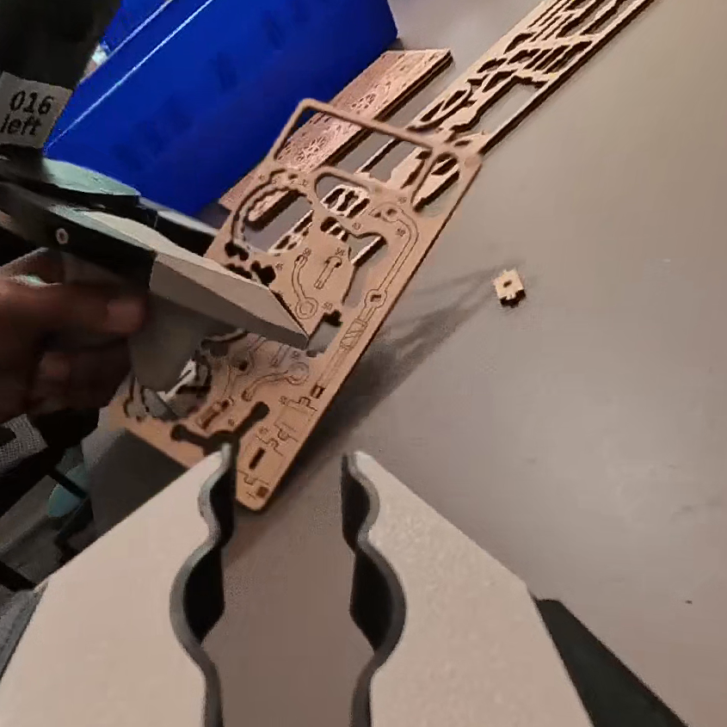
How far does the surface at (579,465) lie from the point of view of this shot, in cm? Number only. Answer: 20.7
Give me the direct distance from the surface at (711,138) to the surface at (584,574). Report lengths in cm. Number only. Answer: 19.2
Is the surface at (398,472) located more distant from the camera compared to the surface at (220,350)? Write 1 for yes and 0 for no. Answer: 0
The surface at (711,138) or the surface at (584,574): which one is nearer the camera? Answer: surface at (584,574)
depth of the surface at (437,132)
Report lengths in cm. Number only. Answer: 43.4
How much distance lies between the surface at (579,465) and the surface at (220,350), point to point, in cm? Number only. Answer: 16.6
